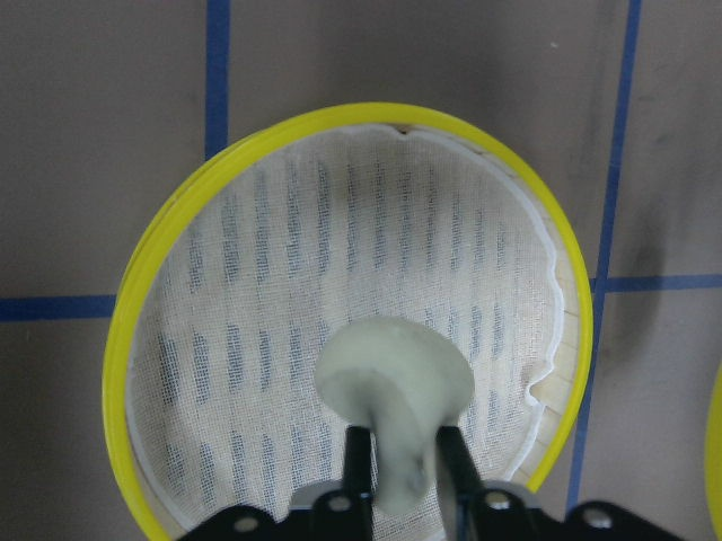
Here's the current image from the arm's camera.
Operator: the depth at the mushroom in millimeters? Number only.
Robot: 159
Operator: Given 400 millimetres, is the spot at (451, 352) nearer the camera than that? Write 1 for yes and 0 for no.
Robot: 1
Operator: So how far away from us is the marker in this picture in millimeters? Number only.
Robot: not in this picture
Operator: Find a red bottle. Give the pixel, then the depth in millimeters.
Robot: red bottle not found
